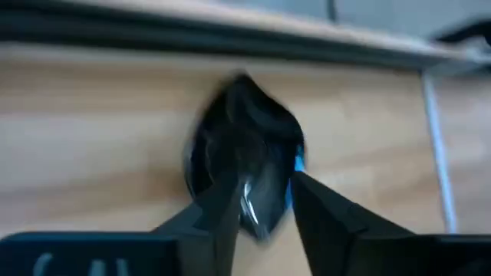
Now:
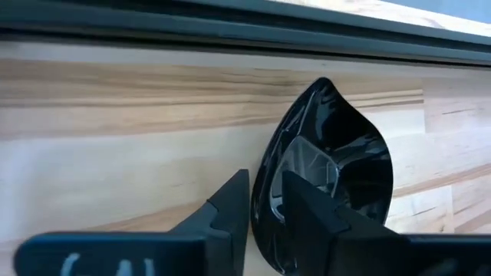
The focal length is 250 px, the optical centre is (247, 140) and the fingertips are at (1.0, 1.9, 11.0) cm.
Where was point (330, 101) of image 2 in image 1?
[251, 91]
